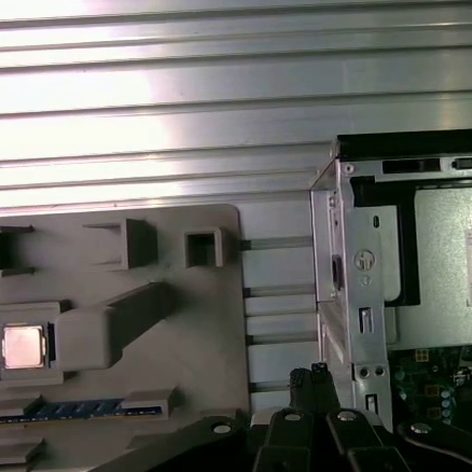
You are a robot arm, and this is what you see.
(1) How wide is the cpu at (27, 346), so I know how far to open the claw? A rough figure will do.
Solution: I'd say 0.03 metres.
